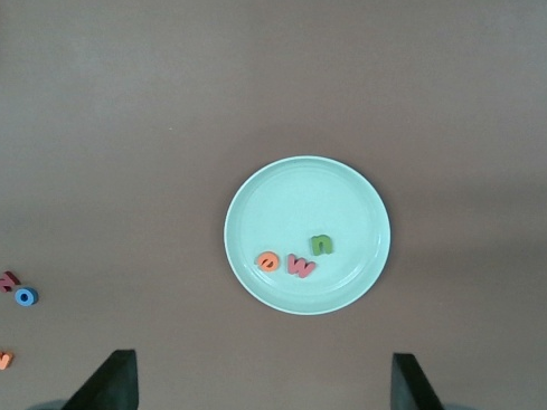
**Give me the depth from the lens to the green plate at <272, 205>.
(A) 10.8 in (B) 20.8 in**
B

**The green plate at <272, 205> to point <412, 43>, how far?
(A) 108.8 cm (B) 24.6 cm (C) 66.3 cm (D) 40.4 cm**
B

